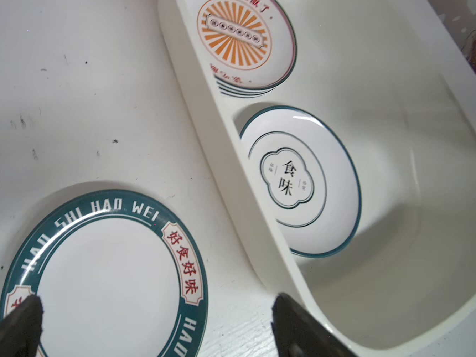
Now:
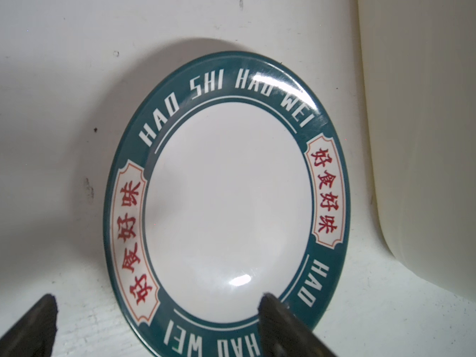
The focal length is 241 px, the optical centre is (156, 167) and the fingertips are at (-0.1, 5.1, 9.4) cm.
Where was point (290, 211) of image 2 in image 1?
[158, 285]
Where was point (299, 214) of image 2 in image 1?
[166, 285]
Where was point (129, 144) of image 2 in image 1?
[15, 275]
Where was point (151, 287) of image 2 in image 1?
out of view
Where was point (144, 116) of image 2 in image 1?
[23, 255]
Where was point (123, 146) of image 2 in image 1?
[10, 278]
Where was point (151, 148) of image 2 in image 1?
[34, 271]
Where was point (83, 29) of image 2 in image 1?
out of view
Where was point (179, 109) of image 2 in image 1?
[51, 241]
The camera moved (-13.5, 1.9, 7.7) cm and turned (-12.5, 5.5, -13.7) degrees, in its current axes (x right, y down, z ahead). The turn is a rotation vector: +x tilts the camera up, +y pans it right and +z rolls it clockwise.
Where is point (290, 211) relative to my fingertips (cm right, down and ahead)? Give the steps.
Same point in image 1: (158, 285)
Lens distortion: small
Without the rotation = (158, 285) rotated by (12.5, -5.5, 13.7) degrees = (115, 221)
Shift in x = 115 − 290 = -175 px
Pixels from centre = 115 − 156 = -41 px
Depth = (focal length × move right − pixels from centre × move ahead) / shift = (241 × (-13.5) − (-41) × 7.7) / (-175) = (-3253.5 − (-315.7)) / (-175) = -2937.8 / (-175) = 16.8 cm
Right of the camera ≈ 9.4 cm
Down from the camera ≈ 2.9 cm
Offset = (right, down, depth) − fingertips = (9.4, 2.9, 16.8) − (-0.1, 5.1, 9.4) = (9.5, -2.2, 7.4) cm
Between the fingers? no
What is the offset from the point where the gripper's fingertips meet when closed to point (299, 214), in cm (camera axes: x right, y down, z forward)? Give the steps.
Same point in image 1: (166, 285)
Lens distortion: small
Without the rotation = (166, 285) rotated by (12.5, -5.5, 13.7) degrees = (123, 223)
Shift in x = 123 − 299 = -176 px
Pixels from centre = 123 − 156 = -33 px
Depth = (focal length × move right − pixels from centre × move ahead) / shift = (241 × (-13.5) − (-33) × 7.7) / (-176) = (-3253.5 − (-254.1)) / (-176) = -2999.4 / (-176) = 17.0 cm
Right of the camera ≈ 10.0 cm
Down from the camera ≈ 3.1 cm
Offset = (right, down, depth) − fingertips = (10.0, 3.1, 17.0) − (-0.1, 5.1, 9.4) = (10.1, -2.0, 7.6) cm
Between the fingers? no
